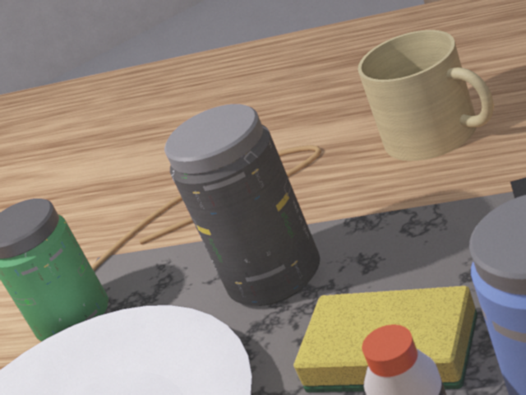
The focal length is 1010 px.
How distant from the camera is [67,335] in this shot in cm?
83.7

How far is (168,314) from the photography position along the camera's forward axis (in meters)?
0.811

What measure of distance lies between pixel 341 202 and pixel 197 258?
0.138 meters

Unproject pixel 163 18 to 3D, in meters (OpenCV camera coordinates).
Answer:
(-0.399, -0.715, 4.039)

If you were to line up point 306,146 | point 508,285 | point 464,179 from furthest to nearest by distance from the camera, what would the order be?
point 306,146 > point 464,179 > point 508,285

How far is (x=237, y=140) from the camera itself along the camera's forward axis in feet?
2.419

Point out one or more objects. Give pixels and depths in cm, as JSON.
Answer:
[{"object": "jar", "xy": [242, 204], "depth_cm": 75.3}]

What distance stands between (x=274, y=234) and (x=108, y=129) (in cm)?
48.6

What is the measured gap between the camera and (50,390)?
0.807 meters

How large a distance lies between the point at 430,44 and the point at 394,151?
0.105m

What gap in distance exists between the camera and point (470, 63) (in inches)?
40.28

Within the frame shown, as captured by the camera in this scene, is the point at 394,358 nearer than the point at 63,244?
Yes

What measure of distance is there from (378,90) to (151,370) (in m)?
0.310

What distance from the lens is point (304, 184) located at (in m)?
0.944

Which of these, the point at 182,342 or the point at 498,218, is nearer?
the point at 498,218

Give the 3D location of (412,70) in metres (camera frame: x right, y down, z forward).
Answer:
(0.141, -0.119, 0.951)

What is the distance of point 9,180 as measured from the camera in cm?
118.6

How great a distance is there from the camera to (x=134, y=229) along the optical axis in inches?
38.45
